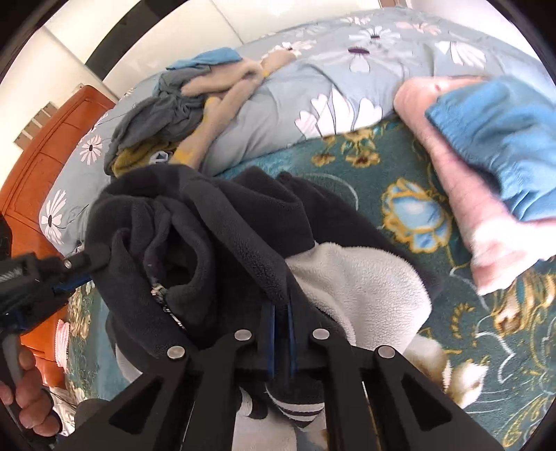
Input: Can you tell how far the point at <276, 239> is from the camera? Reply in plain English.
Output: Along the camera's viewing axis, the point at <276, 239> is 17.0 cm out.
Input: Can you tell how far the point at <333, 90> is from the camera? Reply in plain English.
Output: Along the camera's viewing axis, the point at <333, 90> is 24.3 cm out.
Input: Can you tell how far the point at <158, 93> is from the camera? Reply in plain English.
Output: Along the camera's viewing axis, the point at <158, 93> is 30.2 cm out.
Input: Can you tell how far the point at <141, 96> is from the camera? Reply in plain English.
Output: Along the camera's viewing axis, the point at <141, 96> is 76.1 cm out.
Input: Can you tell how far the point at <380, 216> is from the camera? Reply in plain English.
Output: Along the camera's viewing axis, the point at <380, 216> is 19.2 cm out.
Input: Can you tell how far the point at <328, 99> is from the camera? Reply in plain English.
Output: Along the camera's viewing axis, the point at <328, 99> is 24.6 cm out.
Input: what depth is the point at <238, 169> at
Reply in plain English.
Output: The scene depth at the point at <238, 169> is 30.7 cm.
